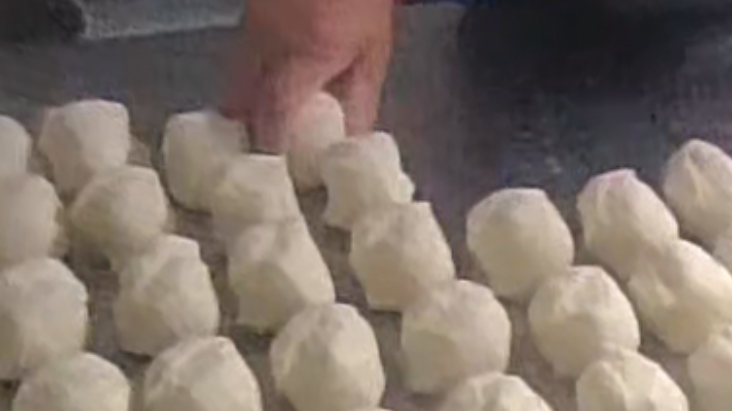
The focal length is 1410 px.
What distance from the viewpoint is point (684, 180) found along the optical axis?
706 millimetres

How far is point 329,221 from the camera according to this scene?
705 millimetres

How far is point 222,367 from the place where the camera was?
1.906ft

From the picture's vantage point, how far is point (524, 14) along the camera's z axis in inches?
37.11

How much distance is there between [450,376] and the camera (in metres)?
0.60

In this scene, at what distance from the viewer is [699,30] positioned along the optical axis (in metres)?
0.94

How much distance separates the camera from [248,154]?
0.69m

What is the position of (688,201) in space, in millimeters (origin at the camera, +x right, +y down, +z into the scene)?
(160, -2, 693)

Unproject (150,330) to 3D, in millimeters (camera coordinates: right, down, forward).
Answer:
(-94, 55, 617)

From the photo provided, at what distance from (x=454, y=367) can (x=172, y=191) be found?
18.8 centimetres

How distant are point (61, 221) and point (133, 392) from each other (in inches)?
5.31

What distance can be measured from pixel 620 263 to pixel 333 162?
0.15m

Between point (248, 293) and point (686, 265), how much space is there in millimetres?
204

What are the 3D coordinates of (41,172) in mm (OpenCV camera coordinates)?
(-163, -16, 712)

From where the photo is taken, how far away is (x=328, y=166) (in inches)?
27.50

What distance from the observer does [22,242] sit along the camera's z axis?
2.194 ft
